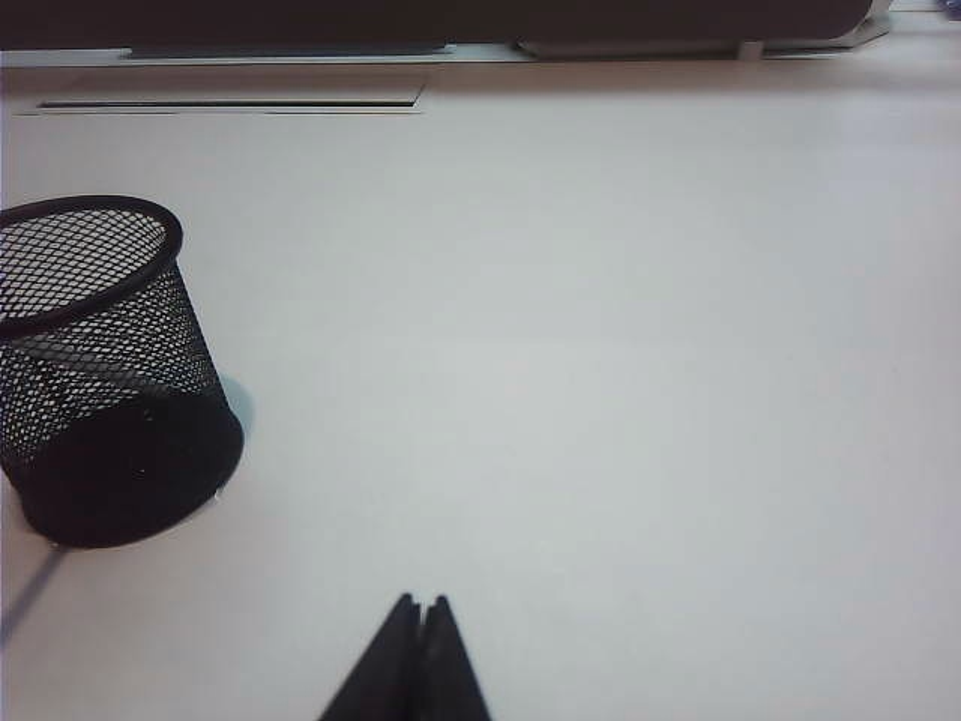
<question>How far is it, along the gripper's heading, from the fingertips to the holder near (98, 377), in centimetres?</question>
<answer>It's 12.9 cm.</answer>
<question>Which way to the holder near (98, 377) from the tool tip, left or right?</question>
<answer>Looks like left.</answer>
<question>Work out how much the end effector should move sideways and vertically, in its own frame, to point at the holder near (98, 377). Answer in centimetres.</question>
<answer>Move 12.6 cm left and 4.5 cm down.</answer>
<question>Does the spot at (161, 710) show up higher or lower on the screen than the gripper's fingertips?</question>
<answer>The spot at (161, 710) is lower in the 2D image.</answer>
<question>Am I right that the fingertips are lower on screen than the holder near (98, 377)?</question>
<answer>Yes.</answer>
